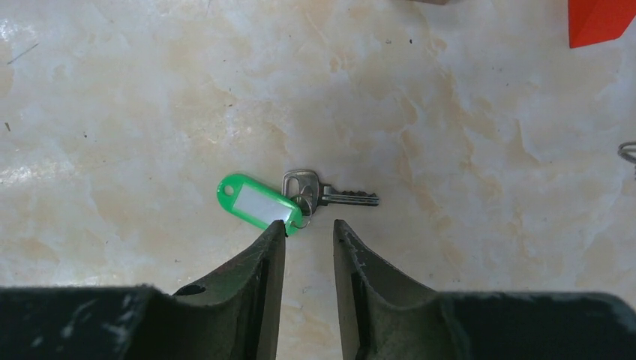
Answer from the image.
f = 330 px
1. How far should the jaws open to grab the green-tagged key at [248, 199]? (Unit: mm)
22 millimeters.
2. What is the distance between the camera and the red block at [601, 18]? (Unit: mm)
151 millimeters.
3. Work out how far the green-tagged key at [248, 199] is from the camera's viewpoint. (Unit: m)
0.17 meters.
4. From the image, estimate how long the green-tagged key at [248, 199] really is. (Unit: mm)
49 millimeters.
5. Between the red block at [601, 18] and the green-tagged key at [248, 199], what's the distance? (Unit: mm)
192 millimeters.
